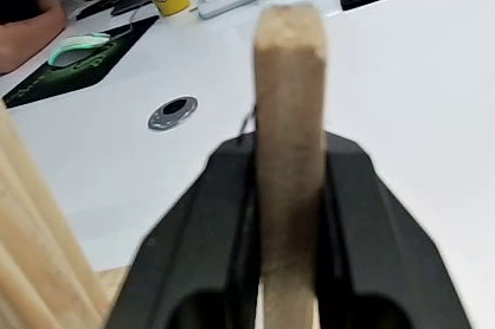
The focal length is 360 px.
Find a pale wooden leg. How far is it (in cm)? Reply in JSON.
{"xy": [289, 44], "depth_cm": 6.1}
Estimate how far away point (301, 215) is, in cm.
7.3
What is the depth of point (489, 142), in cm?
22.1
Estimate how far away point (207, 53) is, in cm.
49.9
